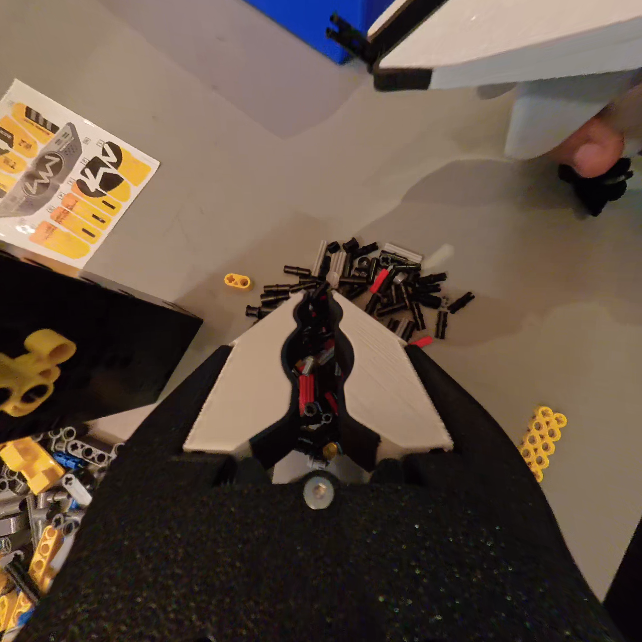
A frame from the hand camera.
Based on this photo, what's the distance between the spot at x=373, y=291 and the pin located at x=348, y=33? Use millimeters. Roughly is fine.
109
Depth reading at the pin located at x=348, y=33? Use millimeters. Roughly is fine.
72
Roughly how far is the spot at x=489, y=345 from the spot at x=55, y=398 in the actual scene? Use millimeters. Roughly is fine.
201
